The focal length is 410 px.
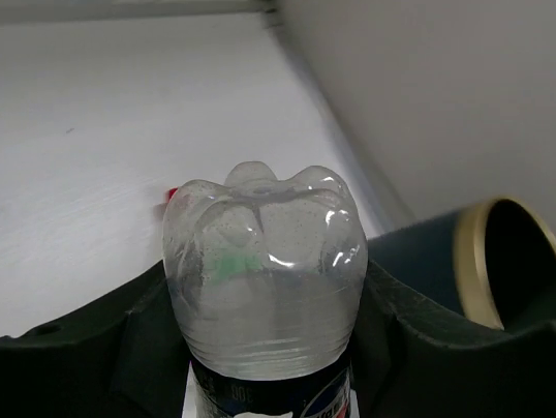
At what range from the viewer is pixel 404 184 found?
2.518 ft

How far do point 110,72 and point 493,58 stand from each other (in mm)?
550

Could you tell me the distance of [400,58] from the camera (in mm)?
696

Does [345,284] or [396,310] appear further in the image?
[345,284]

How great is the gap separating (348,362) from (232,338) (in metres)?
0.037

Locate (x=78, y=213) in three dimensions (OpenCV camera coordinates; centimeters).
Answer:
(-21.4, 0.5, 43.5)

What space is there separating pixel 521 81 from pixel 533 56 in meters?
0.036

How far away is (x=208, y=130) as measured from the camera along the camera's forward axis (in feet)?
1.834

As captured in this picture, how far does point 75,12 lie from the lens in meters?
0.501

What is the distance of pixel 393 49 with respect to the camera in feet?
2.292

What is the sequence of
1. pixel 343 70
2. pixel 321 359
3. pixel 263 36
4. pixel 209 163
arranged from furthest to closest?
pixel 343 70, pixel 263 36, pixel 209 163, pixel 321 359

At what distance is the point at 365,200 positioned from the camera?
0.700 m

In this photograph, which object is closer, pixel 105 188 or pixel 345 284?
pixel 345 284

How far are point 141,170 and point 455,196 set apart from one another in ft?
1.738

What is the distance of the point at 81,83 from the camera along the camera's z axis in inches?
18.83

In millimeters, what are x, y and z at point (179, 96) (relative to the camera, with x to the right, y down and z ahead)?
(-133, -152, 549)

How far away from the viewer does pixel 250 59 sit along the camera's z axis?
0.644m

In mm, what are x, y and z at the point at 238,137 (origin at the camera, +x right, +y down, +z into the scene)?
(-57, -104, 585)

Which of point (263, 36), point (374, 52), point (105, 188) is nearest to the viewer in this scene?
point (105, 188)

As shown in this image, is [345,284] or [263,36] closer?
[345,284]

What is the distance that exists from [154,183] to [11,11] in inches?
9.69

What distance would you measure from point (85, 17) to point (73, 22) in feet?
0.057

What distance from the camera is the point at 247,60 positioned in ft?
2.101
